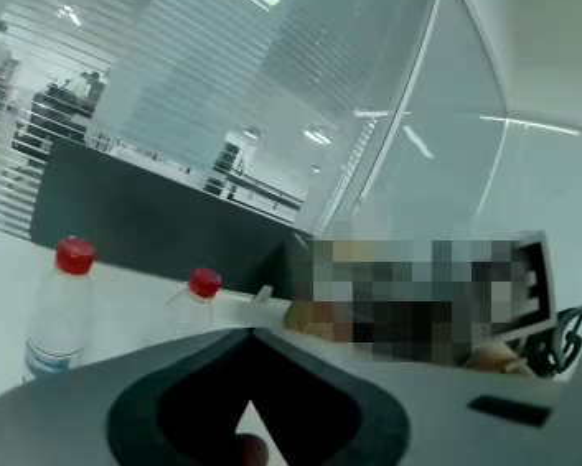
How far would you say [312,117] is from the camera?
0.699 m

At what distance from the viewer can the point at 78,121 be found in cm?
38.4

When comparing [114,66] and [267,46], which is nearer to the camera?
[114,66]

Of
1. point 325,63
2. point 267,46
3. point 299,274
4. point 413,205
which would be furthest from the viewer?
point 413,205

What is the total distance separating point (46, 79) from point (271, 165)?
603 millimetres

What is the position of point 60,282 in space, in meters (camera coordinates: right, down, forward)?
(-0.184, 0.047, 0.151)

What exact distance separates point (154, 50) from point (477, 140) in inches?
63.53

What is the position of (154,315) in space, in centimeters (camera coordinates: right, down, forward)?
(-26.9, 17.4, 44.9)

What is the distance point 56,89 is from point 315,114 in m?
0.679

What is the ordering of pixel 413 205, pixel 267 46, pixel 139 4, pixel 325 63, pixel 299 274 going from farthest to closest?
1. pixel 413 205
2. pixel 299 274
3. pixel 325 63
4. pixel 267 46
5. pixel 139 4

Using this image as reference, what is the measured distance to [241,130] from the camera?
609 millimetres

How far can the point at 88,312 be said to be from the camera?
0.578 feet

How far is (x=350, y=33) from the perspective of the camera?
638 mm

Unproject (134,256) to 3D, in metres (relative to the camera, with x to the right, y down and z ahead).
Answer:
(-0.360, 0.062, 0.509)

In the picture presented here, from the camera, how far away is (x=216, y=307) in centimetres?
60.7

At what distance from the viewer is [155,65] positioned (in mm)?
429

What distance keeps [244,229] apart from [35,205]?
49.4 centimetres

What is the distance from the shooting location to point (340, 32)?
0.620m

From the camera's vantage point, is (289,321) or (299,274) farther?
(299,274)

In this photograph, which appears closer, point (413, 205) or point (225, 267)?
point (225, 267)

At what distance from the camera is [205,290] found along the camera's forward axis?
0.240 m

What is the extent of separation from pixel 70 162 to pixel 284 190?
0.569 meters

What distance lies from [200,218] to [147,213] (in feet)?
0.408
